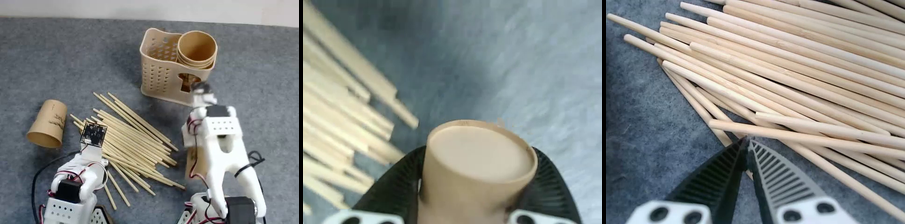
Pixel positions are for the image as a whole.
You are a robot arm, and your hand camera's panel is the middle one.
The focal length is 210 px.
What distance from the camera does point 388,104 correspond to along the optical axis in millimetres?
155

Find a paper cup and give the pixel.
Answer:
(477, 154)

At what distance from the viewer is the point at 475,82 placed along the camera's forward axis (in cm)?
14.8

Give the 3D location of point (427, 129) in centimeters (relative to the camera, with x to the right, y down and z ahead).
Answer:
(-2.4, 1.3, 16.2)

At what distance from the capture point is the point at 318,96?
0.147 metres

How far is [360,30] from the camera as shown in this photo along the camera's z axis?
0.137 m

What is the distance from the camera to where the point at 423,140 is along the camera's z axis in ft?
0.546

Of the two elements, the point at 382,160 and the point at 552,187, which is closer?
the point at 552,187

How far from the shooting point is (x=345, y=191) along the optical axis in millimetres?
186

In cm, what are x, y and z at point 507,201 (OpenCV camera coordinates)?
(2.0, 3.7, 8.8)

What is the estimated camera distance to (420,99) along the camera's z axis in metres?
0.154

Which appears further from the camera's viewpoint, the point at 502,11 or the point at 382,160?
the point at 382,160

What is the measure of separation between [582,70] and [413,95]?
0.117 metres

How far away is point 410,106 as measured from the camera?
0.156 meters

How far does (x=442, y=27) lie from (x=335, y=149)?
122mm

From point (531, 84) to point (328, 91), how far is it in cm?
14.0

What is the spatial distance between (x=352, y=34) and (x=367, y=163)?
100mm

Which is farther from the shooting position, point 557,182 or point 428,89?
point 428,89
